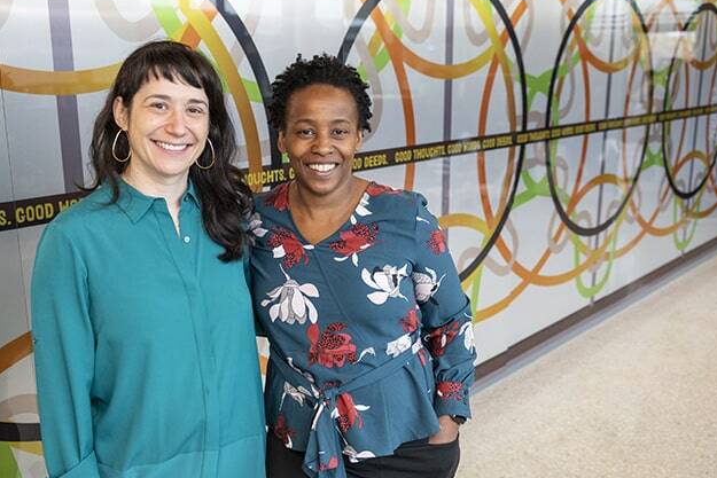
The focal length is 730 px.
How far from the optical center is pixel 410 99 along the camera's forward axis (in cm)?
358

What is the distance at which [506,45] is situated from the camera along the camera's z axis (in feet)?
13.9

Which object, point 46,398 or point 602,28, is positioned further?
point 602,28

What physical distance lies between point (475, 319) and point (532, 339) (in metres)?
0.80

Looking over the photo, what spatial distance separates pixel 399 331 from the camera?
1618 millimetres

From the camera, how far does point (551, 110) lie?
15.6ft

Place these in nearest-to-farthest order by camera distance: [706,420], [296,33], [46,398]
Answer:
[46,398]
[296,33]
[706,420]

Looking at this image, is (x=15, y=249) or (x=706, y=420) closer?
(x=15, y=249)

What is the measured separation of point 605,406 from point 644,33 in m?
3.14

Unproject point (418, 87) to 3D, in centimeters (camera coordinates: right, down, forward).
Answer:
(29, -74, 363)

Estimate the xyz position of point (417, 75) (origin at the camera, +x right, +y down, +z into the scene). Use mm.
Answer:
(284, -801, 3614)

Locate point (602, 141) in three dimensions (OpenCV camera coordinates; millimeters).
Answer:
(1783, -711, 5445)

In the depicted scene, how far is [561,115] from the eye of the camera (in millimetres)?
4874

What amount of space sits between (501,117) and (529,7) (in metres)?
0.71

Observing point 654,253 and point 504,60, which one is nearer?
point 504,60

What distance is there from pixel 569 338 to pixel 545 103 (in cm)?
165

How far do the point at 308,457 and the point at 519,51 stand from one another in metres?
3.38

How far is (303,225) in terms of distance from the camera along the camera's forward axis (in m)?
1.62

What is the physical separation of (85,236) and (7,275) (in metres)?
1.02

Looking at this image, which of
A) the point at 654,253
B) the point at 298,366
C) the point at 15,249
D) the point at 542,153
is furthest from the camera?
the point at 654,253

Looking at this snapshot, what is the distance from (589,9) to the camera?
16.4 ft

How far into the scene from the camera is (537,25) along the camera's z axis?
4515 millimetres

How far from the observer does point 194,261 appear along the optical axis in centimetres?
143
